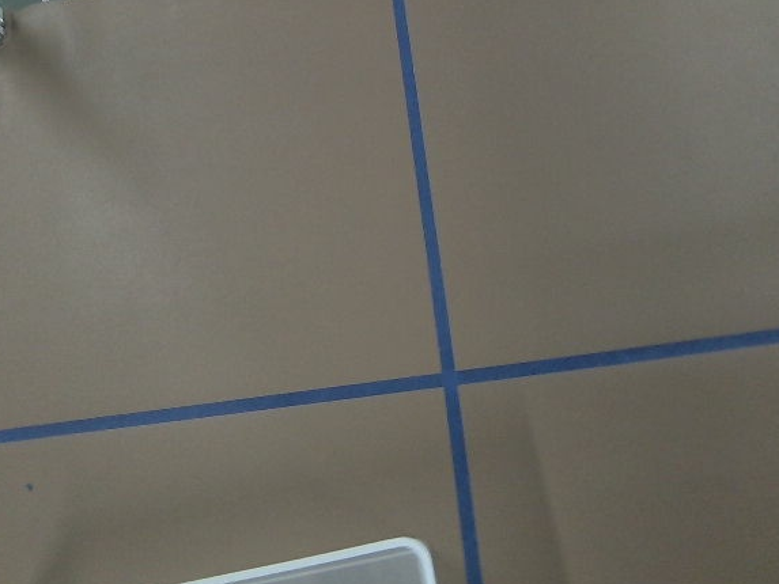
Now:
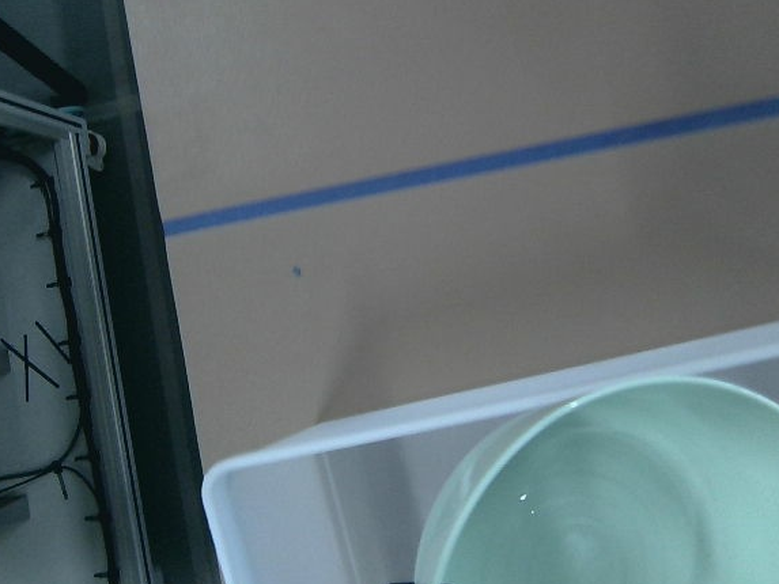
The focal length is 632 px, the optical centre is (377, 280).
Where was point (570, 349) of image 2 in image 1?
[210, 569]
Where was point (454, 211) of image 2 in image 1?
[149, 452]
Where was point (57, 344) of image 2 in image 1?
out of view
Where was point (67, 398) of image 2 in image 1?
out of view
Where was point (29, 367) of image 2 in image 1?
out of view
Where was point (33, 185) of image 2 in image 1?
out of view
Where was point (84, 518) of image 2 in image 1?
out of view
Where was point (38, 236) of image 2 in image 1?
out of view
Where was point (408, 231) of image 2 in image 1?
[115, 464]
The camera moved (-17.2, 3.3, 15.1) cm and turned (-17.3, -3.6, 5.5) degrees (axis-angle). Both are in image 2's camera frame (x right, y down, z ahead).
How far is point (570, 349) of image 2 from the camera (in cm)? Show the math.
In image 1: (210, 569)
Lens distortion: small
Corrected for the turn = (210, 569) rotated by (17.3, 3.6, -5.5) degrees = (281, 370)
Parallax in x = 281 - 570 = -289 px
Pixels from centre = 281 - 377 = -96 px
Depth = (focal length · move right - pixels from centre · move ahead) / parallax = (632 · (-17.2) - (-96) · 15.1) / (-289) = (-10870.4 - (-1449.6)) / (-289) = -9420.8 / (-289) = 32.6 cm
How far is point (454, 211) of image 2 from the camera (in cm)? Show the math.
In image 1: (149, 452)
Lens distortion: small
Corrected for the turn = (149, 452) rotated by (17.3, 3.6, -5.5) degrees = (208, 274)
Parallax in x = 208 - 454 = -246 px
Pixels from centre = 208 - 377 = -169 px
Depth = (focal length · move right - pixels from centre · move ahead) / parallax = (632 · (-17.2) - (-169) · 15.1) / (-246) = (-10870.4 - (-2551.9)) / (-246) = -8318.5 / (-246) = 33.8 cm
